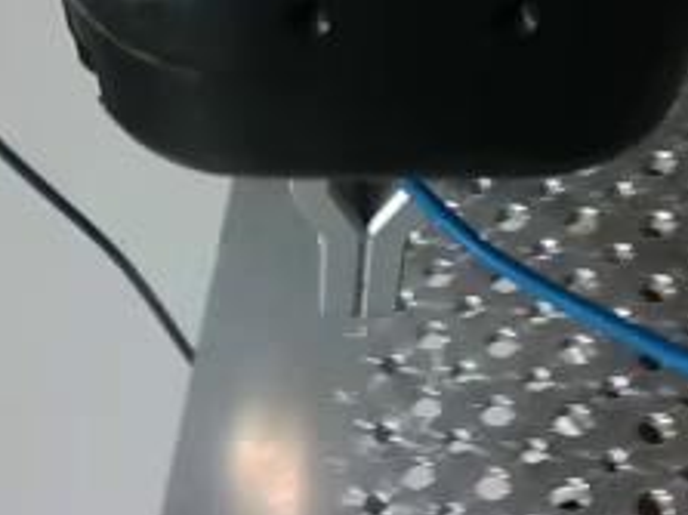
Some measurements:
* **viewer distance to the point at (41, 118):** 104.6cm
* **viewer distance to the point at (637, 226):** 27.8cm
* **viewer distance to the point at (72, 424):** 98.9cm
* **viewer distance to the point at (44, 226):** 109.3cm
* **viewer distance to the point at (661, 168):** 28.4cm
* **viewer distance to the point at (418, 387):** 27.1cm
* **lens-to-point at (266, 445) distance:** 27.3cm
